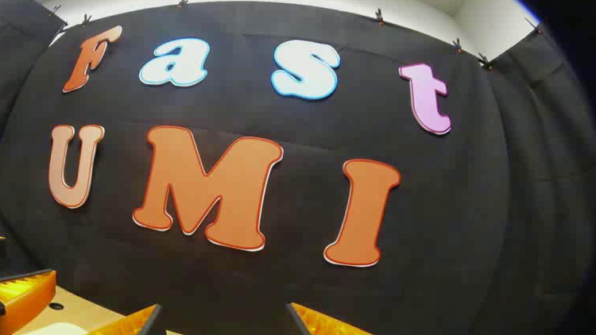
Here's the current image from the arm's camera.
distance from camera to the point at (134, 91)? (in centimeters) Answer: Approx. 60.8 cm
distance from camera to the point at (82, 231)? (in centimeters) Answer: Approx. 52.6 cm
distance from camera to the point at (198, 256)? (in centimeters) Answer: Approx. 53.8 cm
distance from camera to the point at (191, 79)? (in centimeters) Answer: Approx. 62.3 cm
